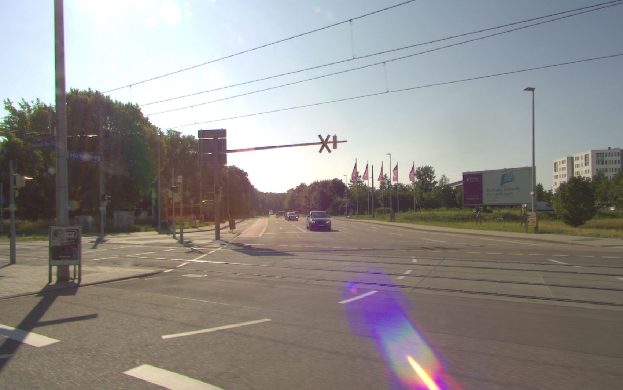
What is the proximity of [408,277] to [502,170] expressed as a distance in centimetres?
3974

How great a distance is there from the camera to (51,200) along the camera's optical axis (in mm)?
61767

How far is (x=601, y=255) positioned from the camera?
12767 mm

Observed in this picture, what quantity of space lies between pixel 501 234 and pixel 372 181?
4157cm

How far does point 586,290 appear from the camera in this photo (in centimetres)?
737

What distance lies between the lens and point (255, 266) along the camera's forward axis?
11016mm

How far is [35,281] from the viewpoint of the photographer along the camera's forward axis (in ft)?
27.0

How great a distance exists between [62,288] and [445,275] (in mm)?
8901

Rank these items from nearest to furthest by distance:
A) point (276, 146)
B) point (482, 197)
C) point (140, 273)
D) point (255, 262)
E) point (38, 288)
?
point (38, 288), point (140, 273), point (255, 262), point (276, 146), point (482, 197)

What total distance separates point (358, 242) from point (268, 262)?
25.1 feet

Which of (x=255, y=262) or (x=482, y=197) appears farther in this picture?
(x=482, y=197)

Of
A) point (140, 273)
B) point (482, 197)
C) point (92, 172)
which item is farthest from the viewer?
point (92, 172)

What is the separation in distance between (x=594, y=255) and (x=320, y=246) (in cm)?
1047

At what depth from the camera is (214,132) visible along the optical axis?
73.8ft

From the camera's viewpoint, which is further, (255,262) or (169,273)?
(255,262)

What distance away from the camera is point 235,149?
22107 millimetres

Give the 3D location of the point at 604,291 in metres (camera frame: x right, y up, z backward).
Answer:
(5.95, -1.88, -7.32)

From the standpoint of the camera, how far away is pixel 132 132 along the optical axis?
55.0 metres

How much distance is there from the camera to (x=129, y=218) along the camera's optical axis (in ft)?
111

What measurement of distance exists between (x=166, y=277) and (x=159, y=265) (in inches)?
111

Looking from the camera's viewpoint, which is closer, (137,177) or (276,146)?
(276,146)

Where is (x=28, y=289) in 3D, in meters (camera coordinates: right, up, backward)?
(-5.85, -1.87, -7.29)

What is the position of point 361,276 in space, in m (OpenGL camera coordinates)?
(1.28, -2.01, -9.13)
